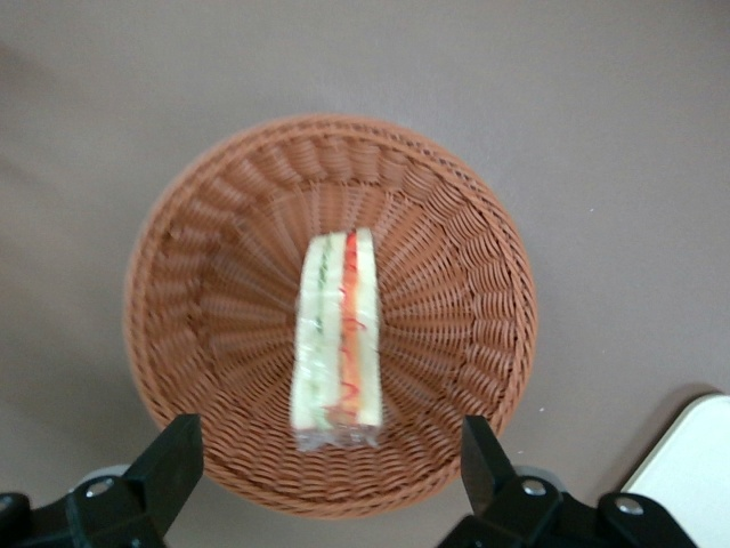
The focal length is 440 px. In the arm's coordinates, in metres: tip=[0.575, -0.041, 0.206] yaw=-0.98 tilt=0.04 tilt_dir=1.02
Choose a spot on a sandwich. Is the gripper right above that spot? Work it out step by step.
Sandwich: pixel (335, 338)
Going straight down, the gripper lands at: (348, 349)
Offset right in the image ≈ -0.007 m
Offset up in the image ≈ 0.005 m
Image right, in the arm's axes = (cos(yaw), sin(yaw)) = (cos(-0.98), sin(-0.98)) = (0.557, -0.830)
Image up, in the arm's axes = (-sin(yaw), cos(yaw)) = (0.830, 0.557)
Move = offset right × image right + offset up × image up = -0.007 × (0.557, -0.830) + 0.005 × (0.830, 0.557) = (0.000, 0.009) m
Goal = tip + move = (0.575, -0.041) + (0.000, 0.009) = (0.575, -0.032) m
Distance to move = √(0.000² + 0.009²) = 0.009 m
Lined up (within 0.02 m)? 0.009 < 0.02, so yes
